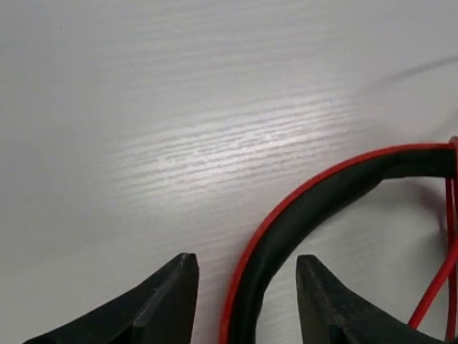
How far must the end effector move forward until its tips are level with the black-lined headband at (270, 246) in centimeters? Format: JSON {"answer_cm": 1.7}
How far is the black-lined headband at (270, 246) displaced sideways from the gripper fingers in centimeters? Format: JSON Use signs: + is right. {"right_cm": 0.9}
